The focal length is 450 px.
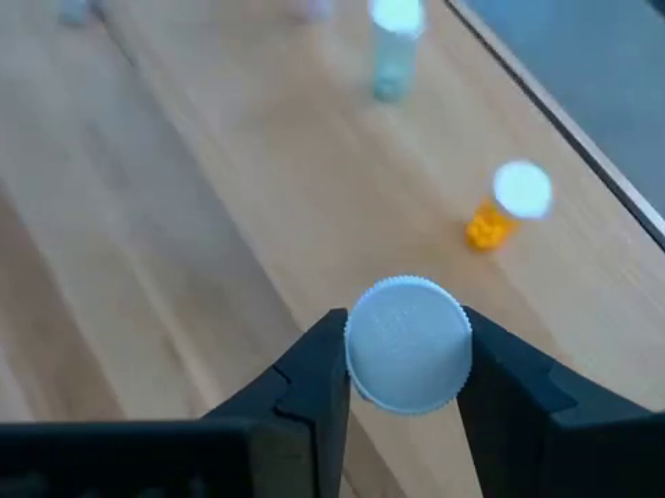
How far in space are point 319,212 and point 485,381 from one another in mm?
191

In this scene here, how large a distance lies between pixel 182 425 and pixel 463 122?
10.70 inches

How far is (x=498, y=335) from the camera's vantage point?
8.6cm

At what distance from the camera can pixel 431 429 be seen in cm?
22.5

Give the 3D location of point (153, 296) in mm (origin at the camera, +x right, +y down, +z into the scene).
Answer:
(-113, 30, 292)

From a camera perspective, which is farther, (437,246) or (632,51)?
(632,51)

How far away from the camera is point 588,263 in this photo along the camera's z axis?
247 mm

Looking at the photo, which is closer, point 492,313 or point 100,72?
point 492,313

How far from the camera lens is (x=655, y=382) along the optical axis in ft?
0.743

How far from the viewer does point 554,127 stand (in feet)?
0.893

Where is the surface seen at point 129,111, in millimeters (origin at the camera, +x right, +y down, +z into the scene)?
(-146, -100, 333)

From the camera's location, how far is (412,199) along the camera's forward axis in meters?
0.260

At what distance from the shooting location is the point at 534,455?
0.061 metres

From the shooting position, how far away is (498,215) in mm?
218

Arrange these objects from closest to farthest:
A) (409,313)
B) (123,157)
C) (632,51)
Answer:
(409,313)
(123,157)
(632,51)

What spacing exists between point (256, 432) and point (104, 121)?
34.8cm

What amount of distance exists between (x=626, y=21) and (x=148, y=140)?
5.697 ft

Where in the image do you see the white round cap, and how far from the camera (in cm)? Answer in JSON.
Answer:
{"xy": [408, 343], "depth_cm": 8.6}
